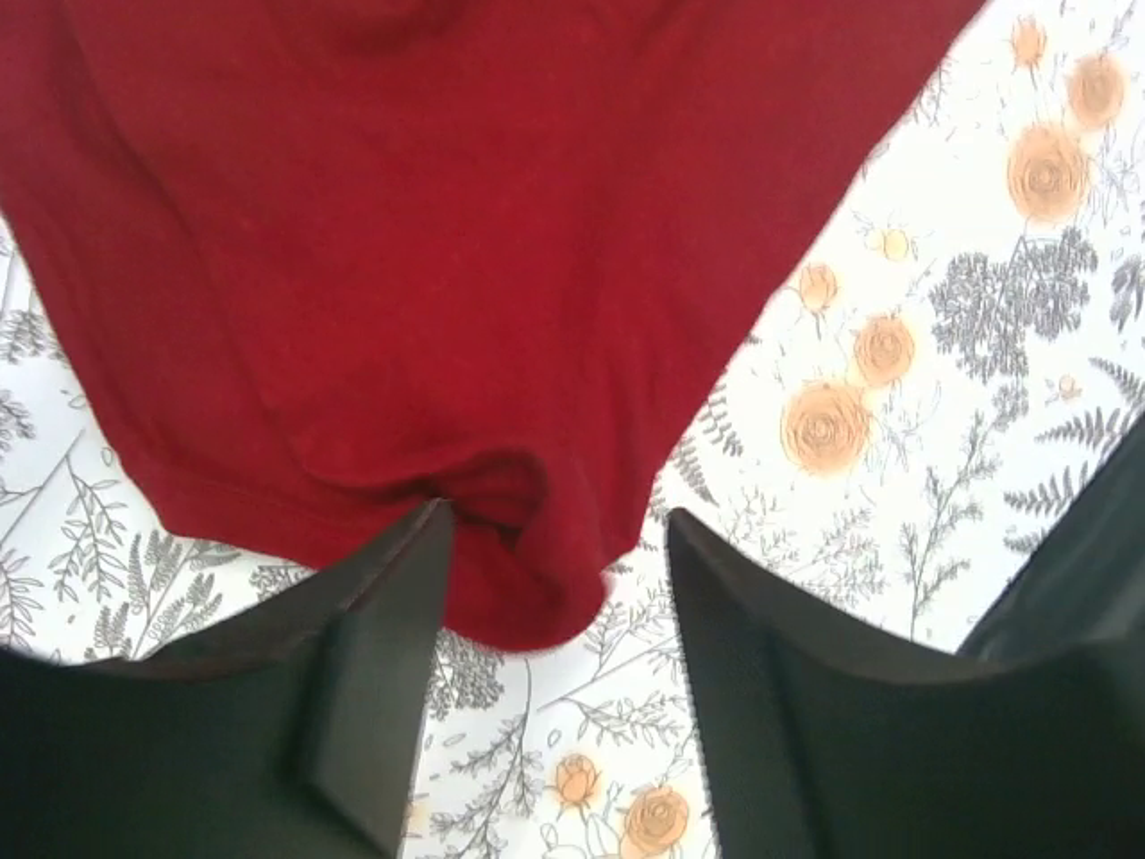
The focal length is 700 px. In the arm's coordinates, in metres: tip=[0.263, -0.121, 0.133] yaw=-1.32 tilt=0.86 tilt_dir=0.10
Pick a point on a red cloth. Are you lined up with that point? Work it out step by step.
Red cloth: pixel (371, 258)
Spot straight below the gripper: (508, 479)
Offset right in the picture ≈ -0.047 m
Offset up in the picture ≈ 0.076 m
Picture right, in the arm's axes = (cos(yaw), sin(yaw)) = (cos(-1.32), sin(-1.32)) = (0.248, -0.969)
Picture up, in the arm's axes = (-sin(yaw), cos(yaw)) = (0.969, 0.248)
Move = offset right * picture right + offset up * picture up = -0.047 * (0.248, -0.969) + 0.076 * (0.969, 0.248) = (0.062, 0.064) m
New position = tip + move = (0.263, -0.121) + (0.062, 0.064) = (0.325, -0.057) m
Distance to move = sqrt(0.062^2 + 0.064^2) = 0.089 m
Lined up (within 0.02 m)? 0.089 >= 0.02, so no
